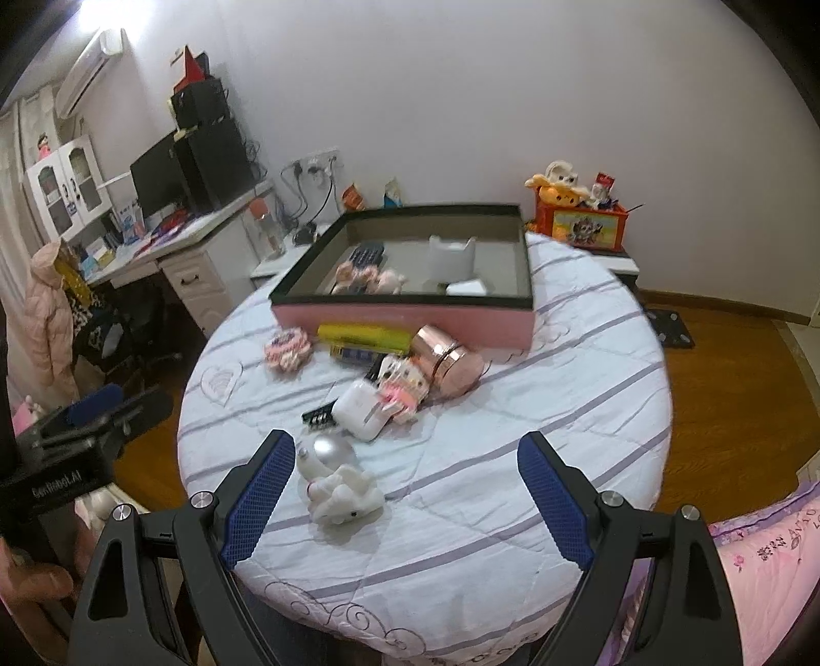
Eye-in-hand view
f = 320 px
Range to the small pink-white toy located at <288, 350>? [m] 0.313 m
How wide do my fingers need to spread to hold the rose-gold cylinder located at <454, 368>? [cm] 3.9 cm
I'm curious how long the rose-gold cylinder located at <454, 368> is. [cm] 6.6 cm
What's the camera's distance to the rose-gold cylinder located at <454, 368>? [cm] 24.6 cm
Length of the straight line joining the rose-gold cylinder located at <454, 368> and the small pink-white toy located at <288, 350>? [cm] 17.3 cm
